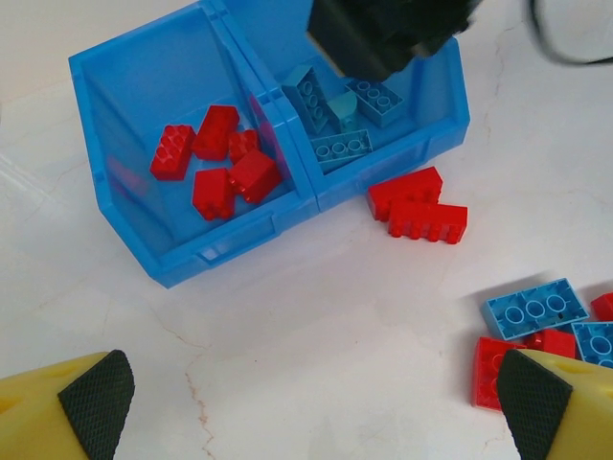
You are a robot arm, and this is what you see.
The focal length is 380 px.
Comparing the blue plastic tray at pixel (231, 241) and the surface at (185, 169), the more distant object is the surface at (185, 169).
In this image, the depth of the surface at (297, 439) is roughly 28 cm.
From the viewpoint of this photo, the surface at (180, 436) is 30 cm away.
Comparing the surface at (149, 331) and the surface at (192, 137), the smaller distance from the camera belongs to the surface at (149, 331).
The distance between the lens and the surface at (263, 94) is 30 cm.
